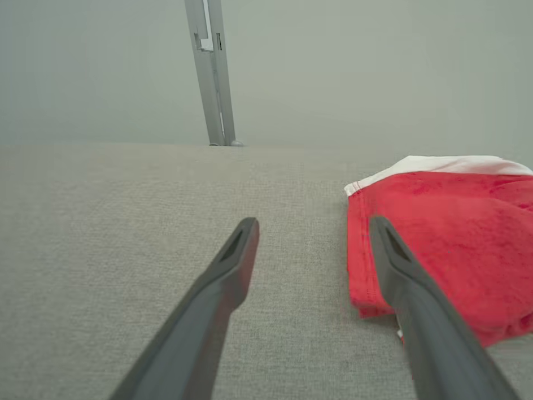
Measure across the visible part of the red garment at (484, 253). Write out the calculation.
Real size: about 13.9 cm
Edge pixels: (482, 173), (488, 345)
Apparent size = sqrt((488 - 482)^2 + (345 - 173)^2) = 172 px
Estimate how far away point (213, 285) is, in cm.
7.8
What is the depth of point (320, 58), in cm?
59.4
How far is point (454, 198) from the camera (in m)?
0.226
